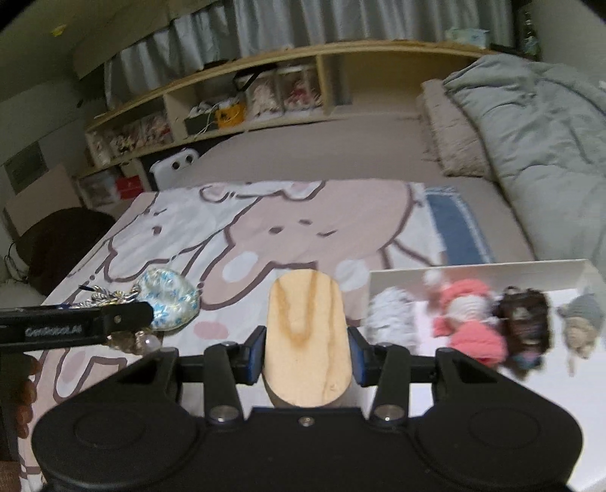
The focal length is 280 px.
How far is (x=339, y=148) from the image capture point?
760mm

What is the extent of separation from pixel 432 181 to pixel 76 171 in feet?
6.920

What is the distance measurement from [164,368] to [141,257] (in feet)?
1.594

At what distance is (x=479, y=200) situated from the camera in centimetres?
50.3

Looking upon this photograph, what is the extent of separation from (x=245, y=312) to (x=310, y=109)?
3.138 feet

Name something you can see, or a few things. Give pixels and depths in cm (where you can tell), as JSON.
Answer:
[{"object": "white box", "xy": [474, 271], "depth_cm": 27.8}, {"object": "dark seat", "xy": [57, 242]}, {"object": "oval wooden block", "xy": [305, 337], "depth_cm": 12.0}, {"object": "pillow", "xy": [451, 133], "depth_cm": 59.3}, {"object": "grey duvet", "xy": [542, 144]}]

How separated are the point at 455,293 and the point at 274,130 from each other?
944 millimetres

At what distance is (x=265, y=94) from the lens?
1.027 m

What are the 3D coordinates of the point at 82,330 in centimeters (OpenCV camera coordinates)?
(-11.2, 3.4, 10.2)

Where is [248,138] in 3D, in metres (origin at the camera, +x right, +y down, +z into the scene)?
(-0.227, -0.460, 0.958)

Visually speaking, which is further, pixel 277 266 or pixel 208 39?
pixel 208 39

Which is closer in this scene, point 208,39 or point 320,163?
point 320,163

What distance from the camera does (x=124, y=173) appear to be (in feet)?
4.269

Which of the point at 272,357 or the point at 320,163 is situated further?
the point at 320,163

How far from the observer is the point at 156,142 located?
3.953ft

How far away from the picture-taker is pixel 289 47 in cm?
85.3

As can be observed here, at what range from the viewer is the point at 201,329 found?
0.330 metres

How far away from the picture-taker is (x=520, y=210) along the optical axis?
1.321 feet
